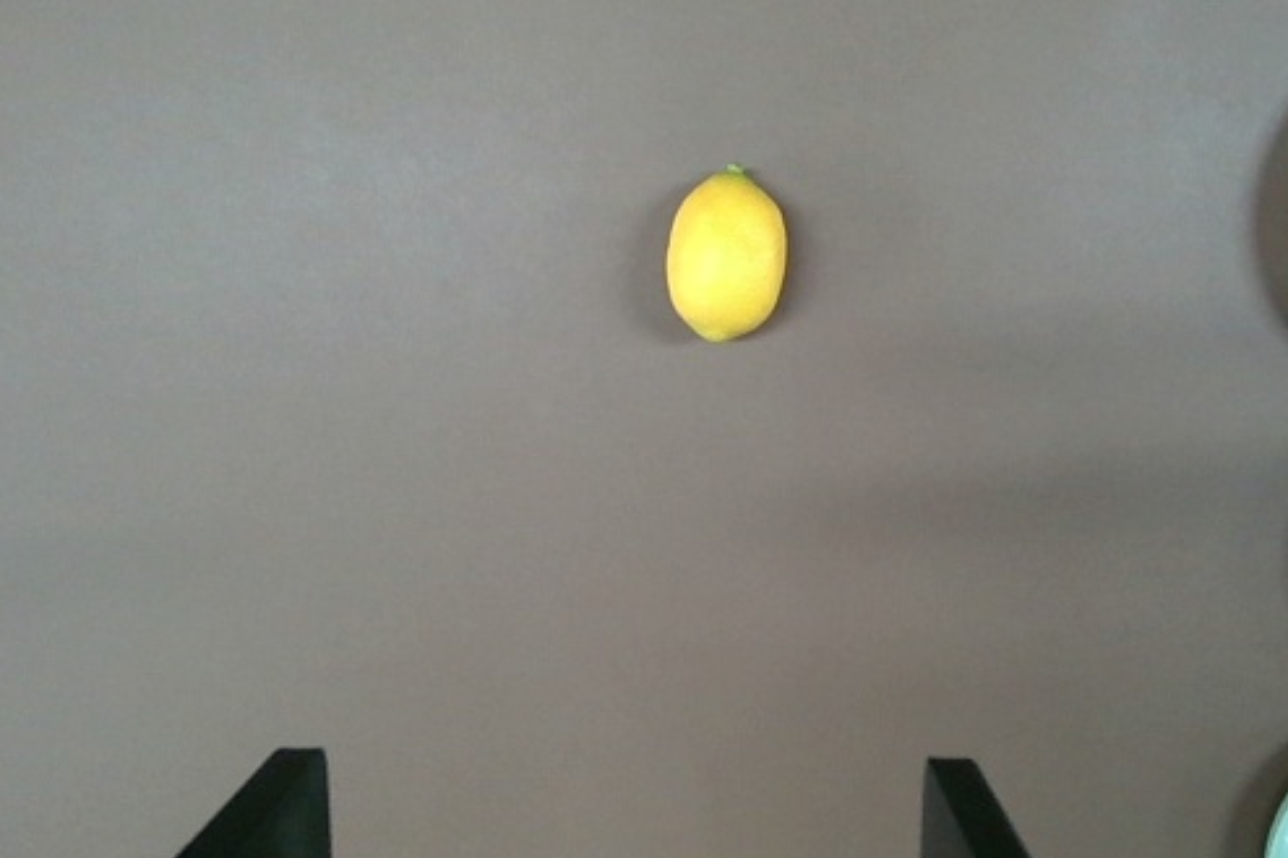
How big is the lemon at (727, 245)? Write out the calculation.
Actual size: about 9.1 cm
Edges: (727, 168), (727, 340)
Size in pixels = 340 - 168 = 172 px
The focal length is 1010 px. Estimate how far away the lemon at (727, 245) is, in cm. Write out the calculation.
Depth = focal length * actual size / size in pixels = 1010 * 9.1 / 172 = 53.4 cm
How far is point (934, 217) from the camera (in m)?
0.569
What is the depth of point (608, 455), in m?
0.592
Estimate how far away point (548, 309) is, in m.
0.579
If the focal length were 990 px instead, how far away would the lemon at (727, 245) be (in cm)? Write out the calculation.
Depth = focal length * actual size / size in pixels = 990 * 9.1 / 172 = 52.4 cm
